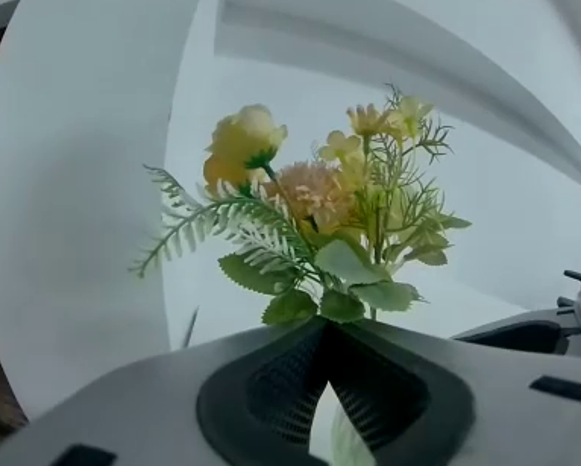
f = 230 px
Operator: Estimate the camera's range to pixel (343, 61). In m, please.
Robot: 0.451 m
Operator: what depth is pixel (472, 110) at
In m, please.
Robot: 0.556 m
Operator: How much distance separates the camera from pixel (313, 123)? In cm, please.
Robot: 47.0 cm
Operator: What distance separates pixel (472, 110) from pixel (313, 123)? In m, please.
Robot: 0.586 m
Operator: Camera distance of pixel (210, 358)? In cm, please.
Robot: 7.3 cm
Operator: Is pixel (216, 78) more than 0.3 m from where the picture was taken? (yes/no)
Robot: yes
